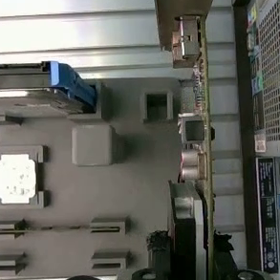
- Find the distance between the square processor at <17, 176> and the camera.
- 15.5 inches
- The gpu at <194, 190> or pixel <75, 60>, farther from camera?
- pixel <75, 60>
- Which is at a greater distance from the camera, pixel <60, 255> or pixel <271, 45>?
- pixel <60, 255>
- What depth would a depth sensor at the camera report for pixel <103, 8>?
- 16.4 inches
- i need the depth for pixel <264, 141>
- 13.8 inches
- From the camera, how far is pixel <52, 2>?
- 16.6 inches
